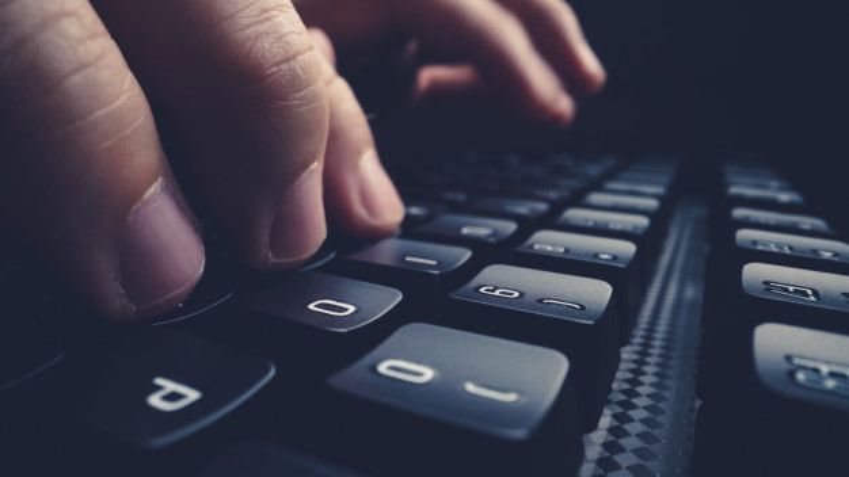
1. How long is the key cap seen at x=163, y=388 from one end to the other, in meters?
Around 0.016 meters long.
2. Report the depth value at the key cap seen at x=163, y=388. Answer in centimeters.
6.8 centimeters from the camera.
